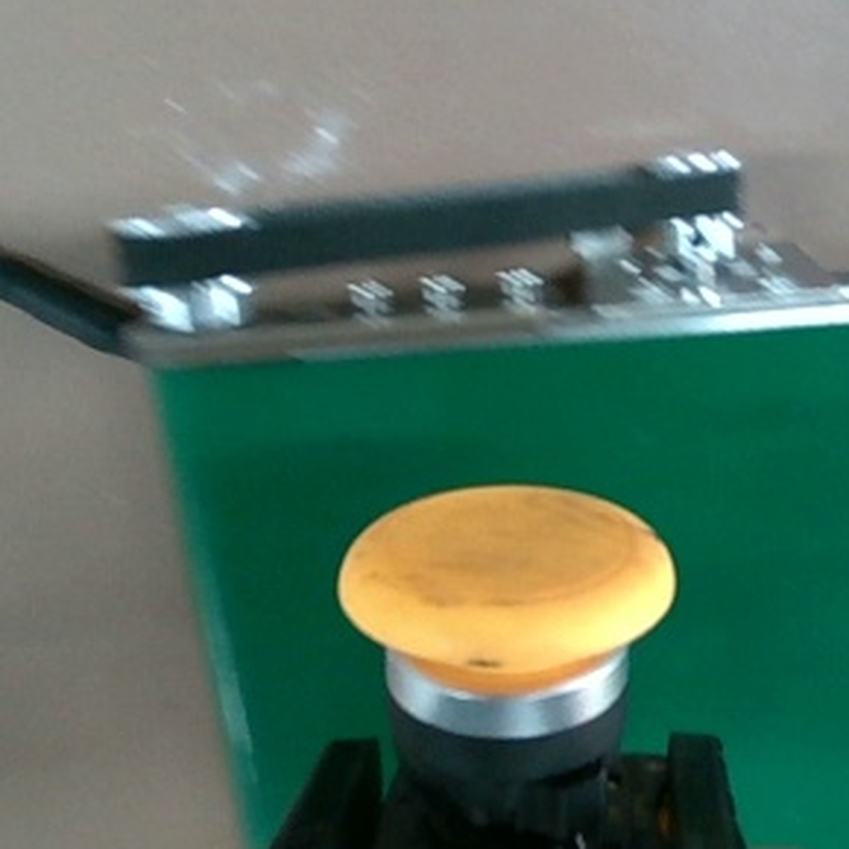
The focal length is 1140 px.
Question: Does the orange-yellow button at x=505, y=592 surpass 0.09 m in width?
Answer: no

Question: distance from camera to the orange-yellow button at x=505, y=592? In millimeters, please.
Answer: Roughly 127 mm from the viewpoint.

